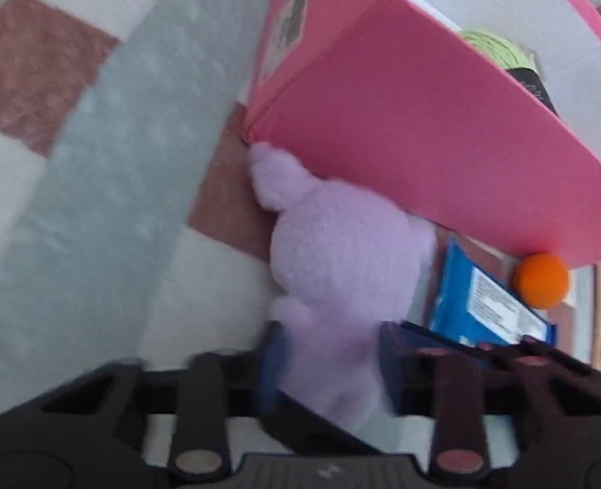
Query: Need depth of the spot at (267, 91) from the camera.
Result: Approx. 180 millimeters
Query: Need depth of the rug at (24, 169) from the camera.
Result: Approx. 149 millimeters
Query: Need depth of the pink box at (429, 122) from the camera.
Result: Approx. 165 millimeters
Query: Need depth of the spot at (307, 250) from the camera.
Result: Approx. 163 millimeters
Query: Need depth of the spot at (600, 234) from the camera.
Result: Approx. 239 millimeters
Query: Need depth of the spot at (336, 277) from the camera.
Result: Approx. 163 millimeters
